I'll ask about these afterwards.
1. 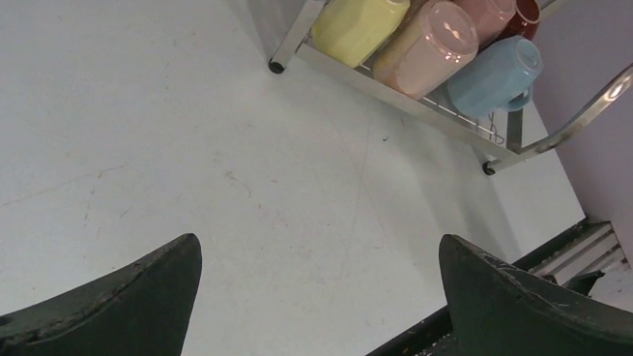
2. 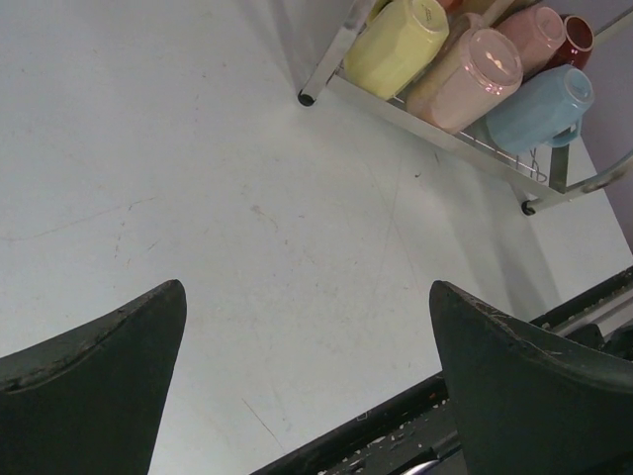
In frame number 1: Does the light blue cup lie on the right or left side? right
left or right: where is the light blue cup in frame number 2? right
